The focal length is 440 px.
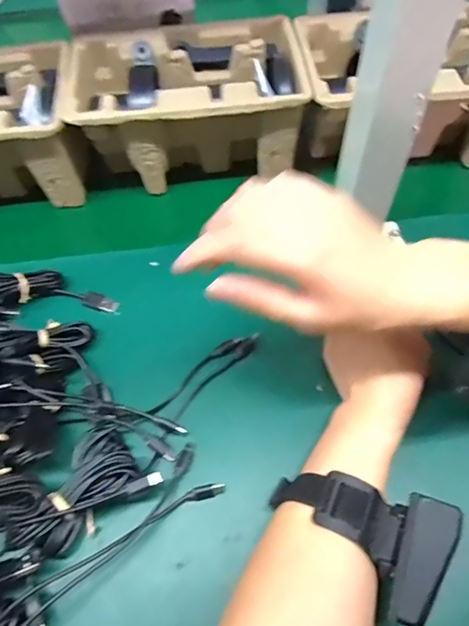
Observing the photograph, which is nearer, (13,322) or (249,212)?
(249,212)

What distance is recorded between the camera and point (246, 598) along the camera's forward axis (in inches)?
10.37

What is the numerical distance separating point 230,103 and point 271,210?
0.207m

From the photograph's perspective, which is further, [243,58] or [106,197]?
[106,197]

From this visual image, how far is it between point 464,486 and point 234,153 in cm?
40.7

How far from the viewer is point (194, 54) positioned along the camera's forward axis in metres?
0.473

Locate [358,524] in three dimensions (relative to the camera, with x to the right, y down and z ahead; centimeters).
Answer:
(7.3, 12.4, 25.9)

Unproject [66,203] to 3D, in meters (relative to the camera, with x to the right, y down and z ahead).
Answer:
(-0.183, -0.119, 0.480)

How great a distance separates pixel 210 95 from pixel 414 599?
0.416 metres

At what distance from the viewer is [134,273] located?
0.431 metres

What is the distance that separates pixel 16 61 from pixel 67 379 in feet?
1.115

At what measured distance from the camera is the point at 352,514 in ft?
0.859

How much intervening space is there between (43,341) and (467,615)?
0.426 meters

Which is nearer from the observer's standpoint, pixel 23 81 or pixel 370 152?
pixel 370 152

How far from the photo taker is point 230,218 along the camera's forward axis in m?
0.239

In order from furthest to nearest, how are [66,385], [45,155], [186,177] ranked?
[186,177] → [45,155] → [66,385]

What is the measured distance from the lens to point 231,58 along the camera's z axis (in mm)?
463

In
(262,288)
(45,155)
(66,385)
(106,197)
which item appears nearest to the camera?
(262,288)

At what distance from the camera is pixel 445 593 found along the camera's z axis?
1.268 feet

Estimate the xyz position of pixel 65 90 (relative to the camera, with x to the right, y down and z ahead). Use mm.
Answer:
(-159, -209, 416)

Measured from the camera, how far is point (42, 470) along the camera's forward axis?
13.01 inches

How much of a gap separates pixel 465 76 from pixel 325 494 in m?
0.393

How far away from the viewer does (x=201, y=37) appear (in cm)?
47.2
